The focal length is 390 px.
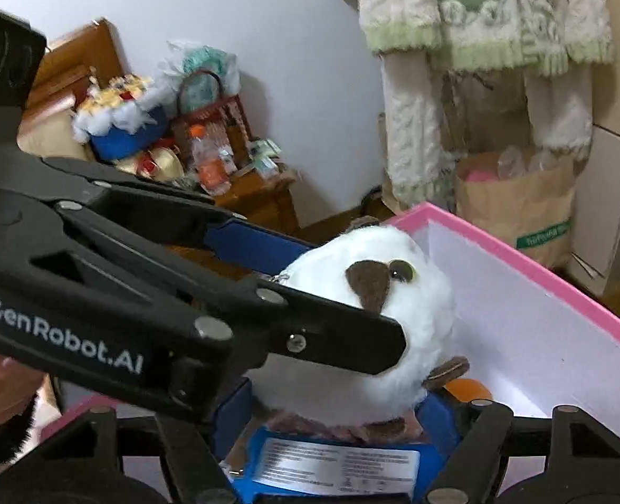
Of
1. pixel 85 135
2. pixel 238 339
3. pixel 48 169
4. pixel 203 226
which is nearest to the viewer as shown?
pixel 238 339

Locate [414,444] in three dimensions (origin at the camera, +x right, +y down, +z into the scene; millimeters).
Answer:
(53, 97, 177)

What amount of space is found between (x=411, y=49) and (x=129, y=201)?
0.658 meters

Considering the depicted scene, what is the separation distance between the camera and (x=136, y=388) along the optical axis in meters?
0.064

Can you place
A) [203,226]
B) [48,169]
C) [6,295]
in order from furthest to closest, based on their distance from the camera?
[203,226] > [48,169] > [6,295]

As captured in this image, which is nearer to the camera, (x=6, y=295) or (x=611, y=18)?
(x=6, y=295)

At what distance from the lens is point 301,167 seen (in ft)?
4.414

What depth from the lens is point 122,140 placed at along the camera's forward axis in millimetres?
871

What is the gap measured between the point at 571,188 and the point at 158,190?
3.339 feet

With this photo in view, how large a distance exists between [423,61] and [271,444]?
2.284 ft

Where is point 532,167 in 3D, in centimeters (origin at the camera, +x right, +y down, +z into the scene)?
(53.6, -22.0, 83.3)

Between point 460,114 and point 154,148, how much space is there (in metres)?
0.952

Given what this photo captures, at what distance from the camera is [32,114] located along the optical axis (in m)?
0.875

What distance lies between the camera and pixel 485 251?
21.8cm

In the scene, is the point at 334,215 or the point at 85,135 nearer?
the point at 85,135

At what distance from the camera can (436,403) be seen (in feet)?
0.376

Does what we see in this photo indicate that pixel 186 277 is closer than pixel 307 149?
Yes

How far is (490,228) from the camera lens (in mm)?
873

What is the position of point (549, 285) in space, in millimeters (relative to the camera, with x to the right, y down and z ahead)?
(126, 15, 179)

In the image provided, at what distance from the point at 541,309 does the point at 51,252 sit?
220 mm

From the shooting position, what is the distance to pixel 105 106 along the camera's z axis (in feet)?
2.668

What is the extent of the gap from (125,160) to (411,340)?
991 mm

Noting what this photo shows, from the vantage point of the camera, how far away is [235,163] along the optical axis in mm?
969
